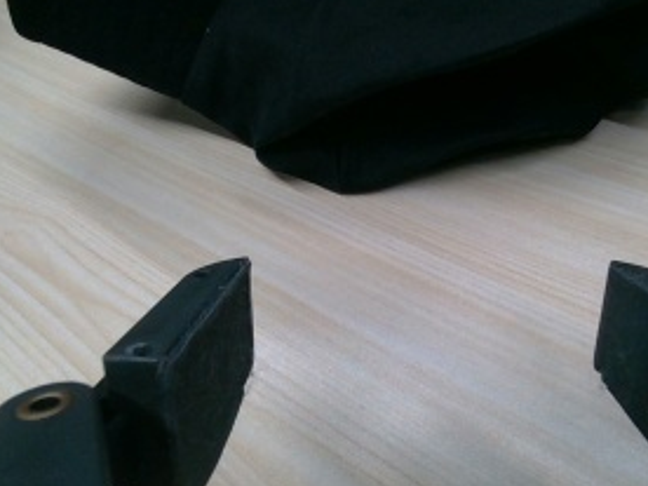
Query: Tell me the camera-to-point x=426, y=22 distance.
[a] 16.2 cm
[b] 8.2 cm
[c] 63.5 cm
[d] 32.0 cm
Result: a
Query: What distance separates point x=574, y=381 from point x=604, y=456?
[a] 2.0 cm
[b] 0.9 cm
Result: a
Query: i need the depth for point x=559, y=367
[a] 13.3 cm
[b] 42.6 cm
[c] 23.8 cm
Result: a
